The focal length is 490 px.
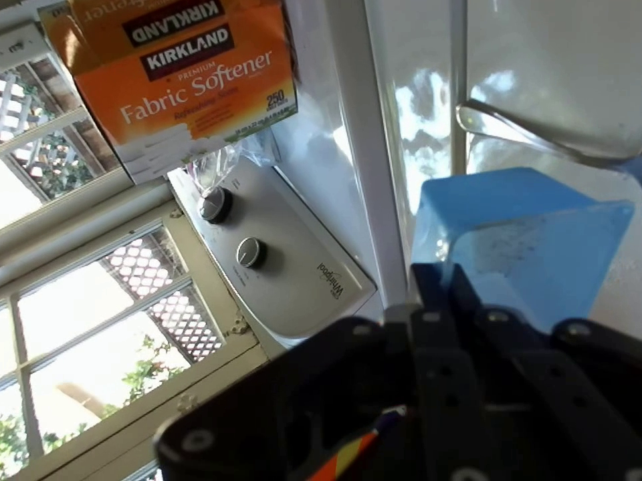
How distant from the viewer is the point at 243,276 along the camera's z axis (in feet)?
2.664

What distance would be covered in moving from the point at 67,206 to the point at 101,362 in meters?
0.466

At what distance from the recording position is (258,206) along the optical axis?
0.842 m

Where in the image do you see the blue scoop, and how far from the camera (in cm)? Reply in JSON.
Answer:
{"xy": [501, 194], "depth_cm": 17.1}

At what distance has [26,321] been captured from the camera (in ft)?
4.353

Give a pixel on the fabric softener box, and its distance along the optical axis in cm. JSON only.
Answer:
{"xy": [200, 87], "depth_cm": 44.5}

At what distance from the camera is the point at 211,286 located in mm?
1225

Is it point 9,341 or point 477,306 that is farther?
point 9,341

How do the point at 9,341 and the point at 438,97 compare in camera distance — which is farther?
the point at 9,341

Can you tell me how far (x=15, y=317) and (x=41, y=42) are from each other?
2.278 feet

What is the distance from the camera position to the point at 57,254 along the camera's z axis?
140.4cm

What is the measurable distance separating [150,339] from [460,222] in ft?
3.886

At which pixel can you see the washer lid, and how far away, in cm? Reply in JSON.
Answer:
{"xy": [614, 53], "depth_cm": 17.4}

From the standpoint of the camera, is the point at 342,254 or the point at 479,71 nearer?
the point at 479,71

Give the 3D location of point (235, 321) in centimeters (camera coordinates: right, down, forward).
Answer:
(-19.2, 18.3, 111.6)

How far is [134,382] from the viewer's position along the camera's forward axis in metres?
1.146

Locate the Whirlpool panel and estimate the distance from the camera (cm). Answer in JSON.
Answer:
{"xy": [295, 273], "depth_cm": 73.8}

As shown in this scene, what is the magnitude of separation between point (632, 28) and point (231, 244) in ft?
2.444

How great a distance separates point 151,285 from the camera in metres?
1.319

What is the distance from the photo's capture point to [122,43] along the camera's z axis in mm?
394

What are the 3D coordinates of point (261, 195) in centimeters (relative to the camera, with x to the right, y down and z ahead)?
(-10.2, -7.7, 84.6)
